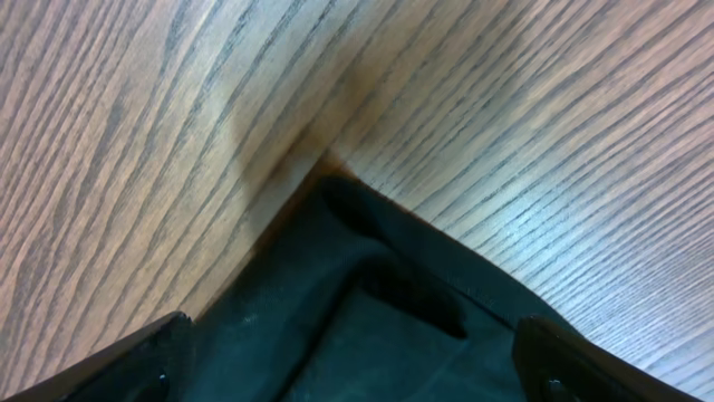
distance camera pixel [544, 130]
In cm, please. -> approx. 14.7 centimeters
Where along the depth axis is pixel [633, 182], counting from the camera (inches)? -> approx. 6.1 inches
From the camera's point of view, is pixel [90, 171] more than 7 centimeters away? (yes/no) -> yes
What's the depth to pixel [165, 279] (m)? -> approx. 0.184 meters
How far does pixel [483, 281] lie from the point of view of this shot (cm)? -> approx. 17.8 centimeters
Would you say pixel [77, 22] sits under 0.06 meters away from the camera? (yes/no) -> no
